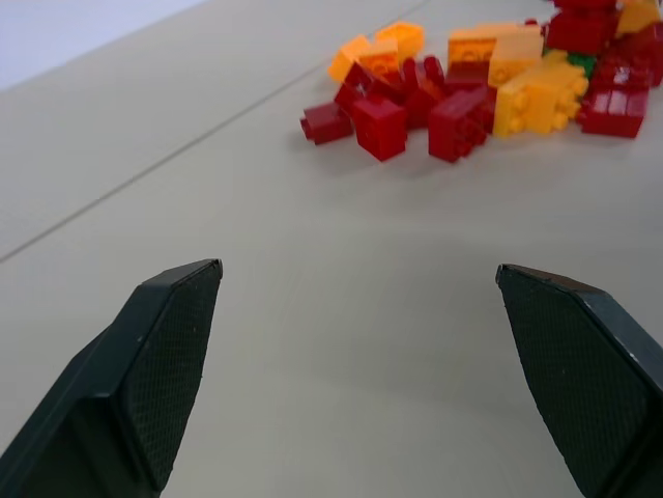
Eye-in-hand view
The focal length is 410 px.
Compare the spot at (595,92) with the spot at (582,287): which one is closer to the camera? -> The spot at (582,287)
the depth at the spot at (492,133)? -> 25.5 cm
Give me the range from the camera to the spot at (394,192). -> 23.6 cm
